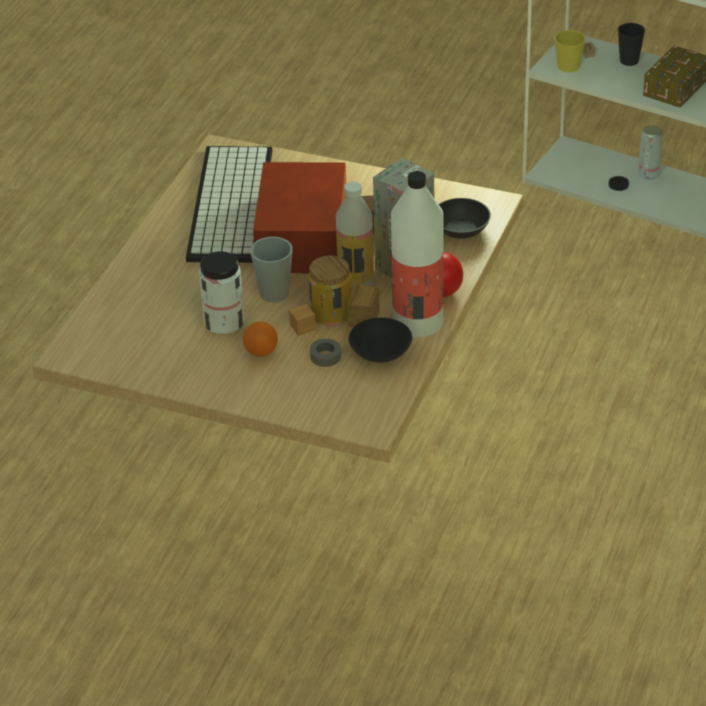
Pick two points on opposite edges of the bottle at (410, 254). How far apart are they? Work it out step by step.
Physical size ≈ 8.6 cm
Edge pixels: (392, 254), (443, 254)
Size in pixels = 443 - 392 = 51 px
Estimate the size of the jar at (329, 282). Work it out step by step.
Physical size ≈ 12.1 cm
Edge pixels: (329, 255), (329, 325)
Size in pixels = 325 - 255 = 70 px
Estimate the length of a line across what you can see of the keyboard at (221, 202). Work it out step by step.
Physical size ≈ 12.2 cm
Edge pixels: (196, 198), (256, 209)
Size in pixels = sqrt((256 - 196)^2 + (209 - 198)^2) = 61 px
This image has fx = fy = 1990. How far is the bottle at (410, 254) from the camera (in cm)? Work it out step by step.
Distance from the camera = focal length * physical size / size in pixels = 1990 * 8.6 / 51 = 335.6 cm
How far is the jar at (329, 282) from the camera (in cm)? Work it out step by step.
Distance from the camera = focal length * physical size / size in pixels = 1990 * 12.1 / 70 = 344.0 cm
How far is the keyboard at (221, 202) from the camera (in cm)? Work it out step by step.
Distance from the camera = focal length * physical size / size in pixels = 1990 * 12.2 / 61 = 398.0 cm
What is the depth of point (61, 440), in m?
4.392
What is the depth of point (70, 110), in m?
5.399
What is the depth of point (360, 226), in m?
3.485
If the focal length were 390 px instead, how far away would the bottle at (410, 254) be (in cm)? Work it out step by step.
Distance from the camera = focal length * physical size / size in pixels = 390 * 8.6 / 51 = 65.8 cm
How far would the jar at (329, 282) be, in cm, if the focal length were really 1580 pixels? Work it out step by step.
Distance from the camera = focal length * physical size / size in pixels = 1580 * 12.1 / 70 = 273.1 cm
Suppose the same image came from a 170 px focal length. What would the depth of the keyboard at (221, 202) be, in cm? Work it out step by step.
Distance from the camera = focal length * physical size / size in pixels = 170 * 12.2 / 61 = 34.0 cm
